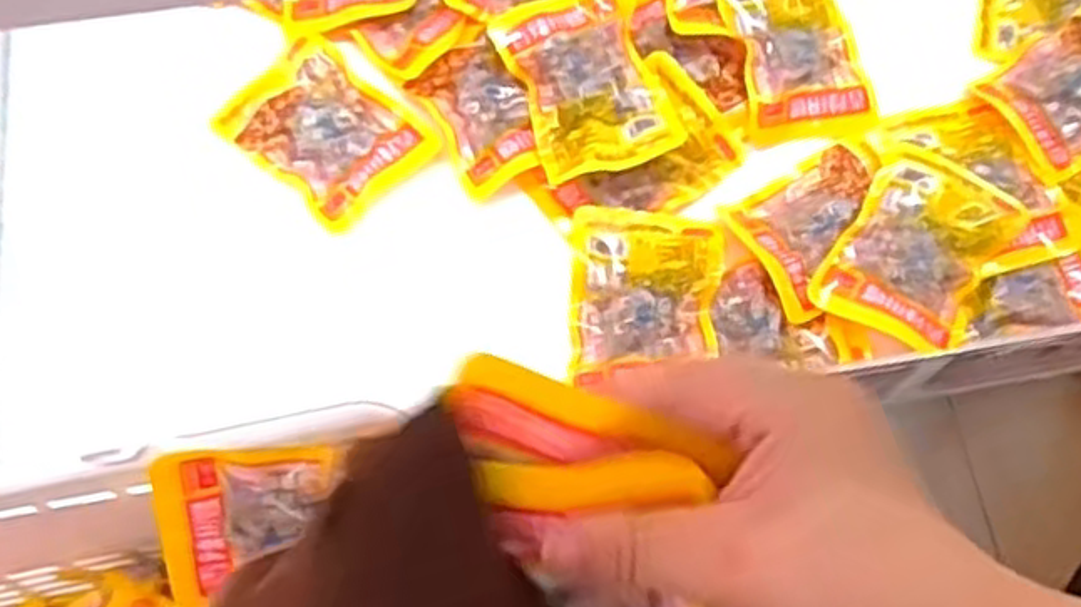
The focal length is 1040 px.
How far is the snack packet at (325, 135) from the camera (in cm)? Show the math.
Edge pixels: (261, 73), (393, 188)
Physical span: about 10.4 cm
Apparent span = sqrt((393 - 261)^2 + (188 - 73)^2) = 175 px
Depth = focal length * physical span / apparent span = 1040 * 10.4 / 175 = 61.8 cm
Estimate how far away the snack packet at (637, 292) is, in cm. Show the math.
Edge pixels: (598, 208), (598, 370)
Physical span: about 9.0 cm
Apparent span = 370 - 208 = 162 px
Depth = focal length * physical span / apparent span = 1040 * 9.0 / 162 = 57.8 cm
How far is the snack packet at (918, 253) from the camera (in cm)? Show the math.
Edge pixels: (966, 174), (871, 330)
Physical span: about 10.3 cm
Apparent span = sqrt((966 - 871)^2 + (330 - 174)^2) = 183 px
Depth = focal length * physical span / apparent span = 1040 * 10.3 / 183 = 58.5 cm
